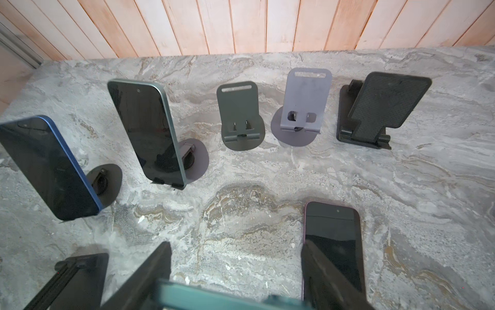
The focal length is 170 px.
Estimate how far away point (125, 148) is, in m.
0.35
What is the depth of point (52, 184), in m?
0.25
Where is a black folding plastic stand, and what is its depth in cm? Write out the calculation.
Location: (377, 103)
Edge pixels: (378, 148), (387, 73)
Span in the image = sqrt((387 - 378)**2 + (148 - 73)**2) = 76 px
True span ~ 10.6 cm
Depth = focal length * true span / span in the image = 170 * 10.6 / 76 = 23.7 cm
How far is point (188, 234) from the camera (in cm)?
26.8
